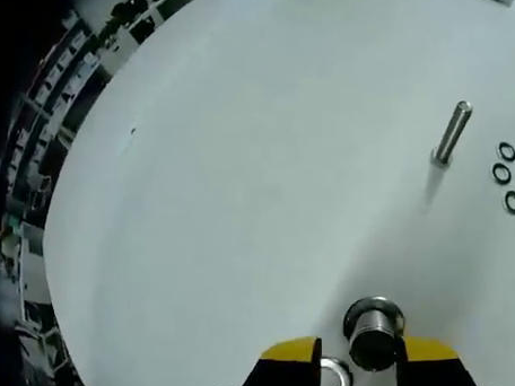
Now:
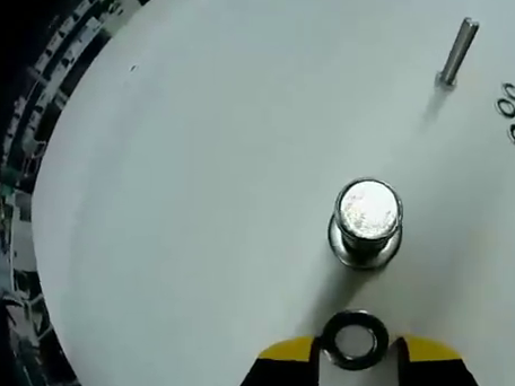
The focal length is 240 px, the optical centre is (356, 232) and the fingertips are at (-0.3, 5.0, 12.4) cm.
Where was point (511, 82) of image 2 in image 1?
[506, 141]
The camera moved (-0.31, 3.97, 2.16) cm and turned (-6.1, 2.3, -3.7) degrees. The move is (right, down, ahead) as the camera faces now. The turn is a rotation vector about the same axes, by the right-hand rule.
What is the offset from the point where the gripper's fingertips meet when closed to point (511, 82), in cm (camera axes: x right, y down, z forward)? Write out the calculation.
In image 1: (506, 141)
Lens distortion: too large to triangulate
Depth ≈ 14.6 cm
Right of the camera ≈ 13.6 cm
Down from the camera ≈ -13.1 cm
Offset = (right, down, depth) − fingertips = (13.6, -13.1, 14.6) − (-0.3, 5.0, 12.4) = (13.9, -18.1, 2.2) cm
Between the fingers? no
